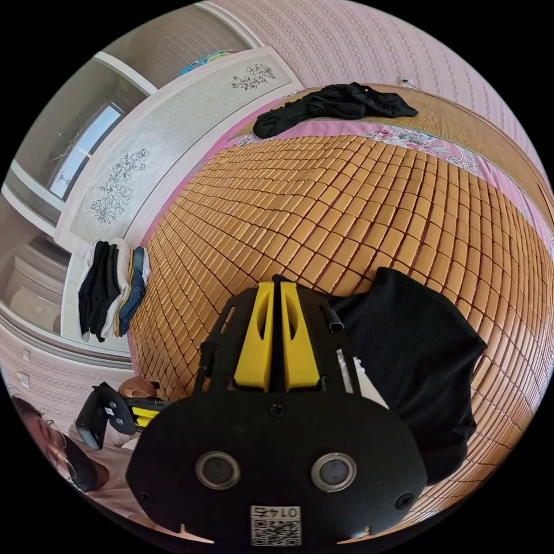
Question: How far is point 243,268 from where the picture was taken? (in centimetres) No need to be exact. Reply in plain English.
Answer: 26 cm, roughly.

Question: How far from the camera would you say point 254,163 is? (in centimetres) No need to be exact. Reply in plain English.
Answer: About 39 cm from the camera.

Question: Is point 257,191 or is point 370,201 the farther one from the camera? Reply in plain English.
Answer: Point 257,191 sits farther back.

